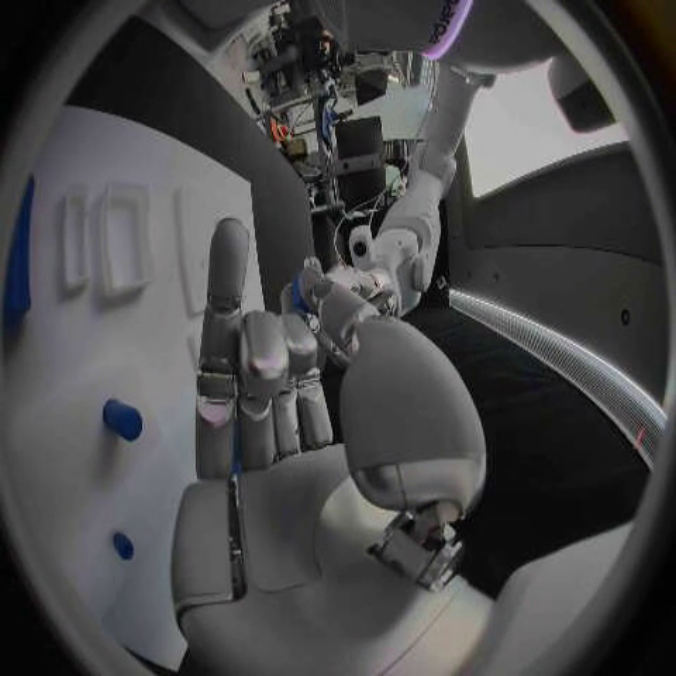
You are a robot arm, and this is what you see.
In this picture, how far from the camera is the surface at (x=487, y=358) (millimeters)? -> 1441 millimeters
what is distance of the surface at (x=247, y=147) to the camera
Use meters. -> 0.263 meters
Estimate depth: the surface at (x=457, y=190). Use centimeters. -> 212.9 centimeters
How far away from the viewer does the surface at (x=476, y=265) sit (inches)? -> 82.4 inches
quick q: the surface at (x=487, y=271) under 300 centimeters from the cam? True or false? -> true
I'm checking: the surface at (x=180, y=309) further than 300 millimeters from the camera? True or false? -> false
